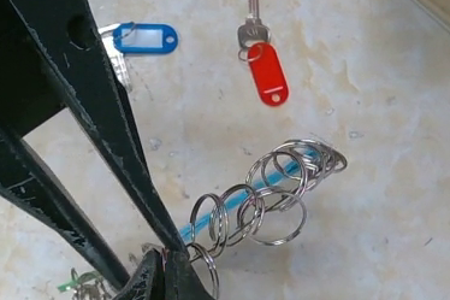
Always grabbing the leftmost remaining item in view, which of the blue tag at column 134, row 37 or the red tag at column 270, row 80 gets picked second? Answer: The red tag.
If someone named the wrong side of the red tag at column 270, row 80 for the blue tag at column 134, row 37 from the camera's view, which side would a correction say: right or left? Answer: Left.
